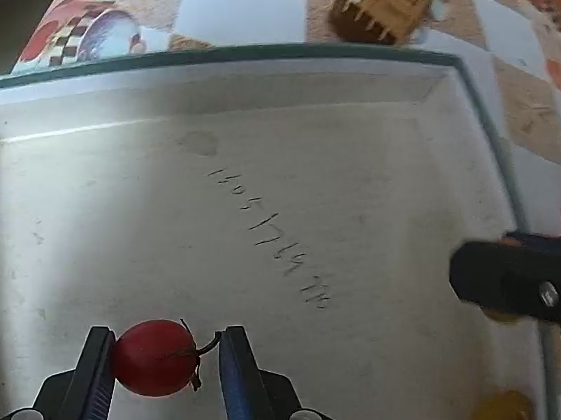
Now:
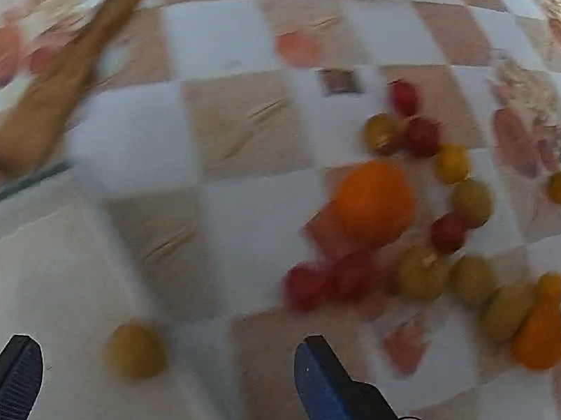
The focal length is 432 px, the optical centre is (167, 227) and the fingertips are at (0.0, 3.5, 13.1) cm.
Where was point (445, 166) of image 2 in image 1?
out of view
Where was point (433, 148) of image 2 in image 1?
out of view
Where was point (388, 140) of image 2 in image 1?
out of view
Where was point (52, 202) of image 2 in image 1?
[409, 91]
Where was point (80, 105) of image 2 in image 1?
[418, 29]
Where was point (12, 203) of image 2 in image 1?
[385, 69]
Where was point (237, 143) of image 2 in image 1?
[528, 123]
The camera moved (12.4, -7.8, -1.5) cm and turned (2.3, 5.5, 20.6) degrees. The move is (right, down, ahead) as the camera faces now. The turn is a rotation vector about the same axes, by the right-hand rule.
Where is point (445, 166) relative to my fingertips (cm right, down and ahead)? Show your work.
Same point in image 1: out of view, so can't triangulate
Estimated depth ≈ 19.9 cm
Right of the camera ≈ 15.2 cm
Down from the camera ≈ -3.4 cm
From the fingertips = (right, down, depth) - fingertips = (15.2, -3.4, 19.9) - (0.0, 3.5, 13.1) = (15.2, -6.9, 6.8) cm
Between the fingers? no
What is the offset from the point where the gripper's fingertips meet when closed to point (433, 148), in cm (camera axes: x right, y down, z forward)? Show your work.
Same point in image 1: out of view, so can't triangulate
Estimated depth ≈ 20.4 cm
Right of the camera ≈ 14.7 cm
Down from the camera ≈ -4.4 cm
From the fingertips = (right, down, depth) - fingertips = (14.7, -4.4, 20.4) - (0.0, 3.5, 13.1) = (14.7, -7.9, 7.3) cm
Between the fingers? no
